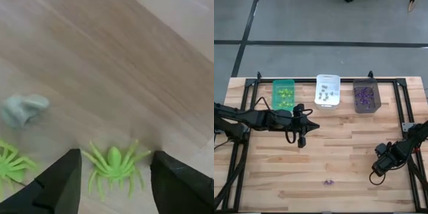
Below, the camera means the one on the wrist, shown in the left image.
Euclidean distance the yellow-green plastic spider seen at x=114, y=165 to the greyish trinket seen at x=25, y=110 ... 46 millimeters
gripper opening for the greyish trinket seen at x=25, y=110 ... 11 millimeters
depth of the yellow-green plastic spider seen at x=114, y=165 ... 108 millimeters
